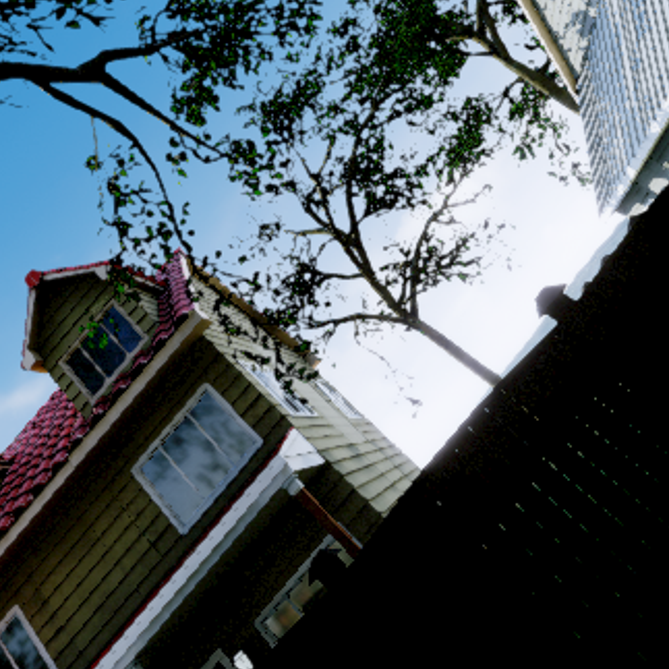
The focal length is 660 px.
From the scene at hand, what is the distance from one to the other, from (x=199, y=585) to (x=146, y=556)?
93.1 inches

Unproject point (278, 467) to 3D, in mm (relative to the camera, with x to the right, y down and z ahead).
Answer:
(-791, 1637, 8986)

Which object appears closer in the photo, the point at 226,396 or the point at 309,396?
the point at 226,396

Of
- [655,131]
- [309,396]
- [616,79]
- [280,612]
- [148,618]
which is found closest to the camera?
[148,618]

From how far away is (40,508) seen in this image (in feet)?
37.0

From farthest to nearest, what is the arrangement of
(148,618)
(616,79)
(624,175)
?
(624,175) > (616,79) > (148,618)

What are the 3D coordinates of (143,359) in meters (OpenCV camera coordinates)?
(-3.29, 0.42, 11.24)

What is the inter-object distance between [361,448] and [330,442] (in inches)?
81.2

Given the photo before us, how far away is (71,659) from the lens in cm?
1139

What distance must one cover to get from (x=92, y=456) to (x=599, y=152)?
700 inches

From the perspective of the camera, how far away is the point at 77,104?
754cm

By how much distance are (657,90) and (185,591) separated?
13.5 m

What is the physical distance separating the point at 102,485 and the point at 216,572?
9.94ft

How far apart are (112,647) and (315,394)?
7416 millimetres

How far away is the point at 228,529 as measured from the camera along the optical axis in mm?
9028

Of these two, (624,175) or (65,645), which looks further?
(624,175)

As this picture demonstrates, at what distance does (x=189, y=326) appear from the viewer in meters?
11.1

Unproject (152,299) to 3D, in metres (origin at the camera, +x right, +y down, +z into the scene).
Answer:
(-3.70, -0.70, 13.06)

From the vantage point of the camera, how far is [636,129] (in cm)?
1688

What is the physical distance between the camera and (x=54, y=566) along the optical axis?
11614 millimetres

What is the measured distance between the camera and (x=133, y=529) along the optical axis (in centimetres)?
1142

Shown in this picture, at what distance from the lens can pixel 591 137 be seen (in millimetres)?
22276

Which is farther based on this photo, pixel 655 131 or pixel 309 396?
pixel 655 131
